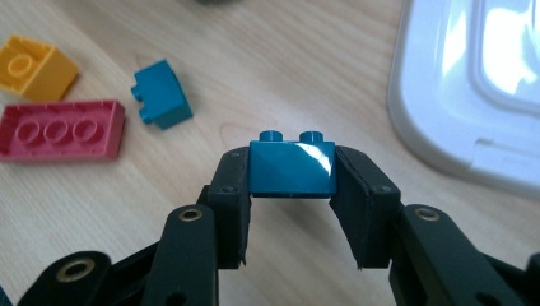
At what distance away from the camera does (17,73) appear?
0.15m

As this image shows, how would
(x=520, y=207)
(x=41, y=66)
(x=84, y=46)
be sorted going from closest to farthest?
1. (x=520, y=207)
2. (x=41, y=66)
3. (x=84, y=46)

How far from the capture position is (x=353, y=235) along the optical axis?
8.0 centimetres

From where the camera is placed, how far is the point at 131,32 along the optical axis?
0.587ft

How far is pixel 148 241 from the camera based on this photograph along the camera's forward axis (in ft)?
0.43

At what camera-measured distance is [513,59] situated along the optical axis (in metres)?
0.14

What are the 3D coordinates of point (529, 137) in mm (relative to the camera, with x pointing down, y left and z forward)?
(-7, -119, 126)

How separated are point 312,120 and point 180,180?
75 millimetres

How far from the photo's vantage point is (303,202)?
13.2cm

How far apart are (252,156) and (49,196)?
12.1 cm

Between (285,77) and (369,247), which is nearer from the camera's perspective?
(369,247)

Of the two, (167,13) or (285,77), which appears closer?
(285,77)

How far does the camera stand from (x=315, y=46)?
6.43 inches

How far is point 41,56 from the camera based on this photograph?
15.9cm

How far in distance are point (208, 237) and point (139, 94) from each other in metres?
0.11

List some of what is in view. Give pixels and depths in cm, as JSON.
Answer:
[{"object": "yellow-orange brick", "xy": [33, 68], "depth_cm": 15.0}]

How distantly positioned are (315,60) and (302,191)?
0.311ft

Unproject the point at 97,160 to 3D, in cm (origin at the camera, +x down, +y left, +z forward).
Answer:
(0.4, 9.3, 14.9)
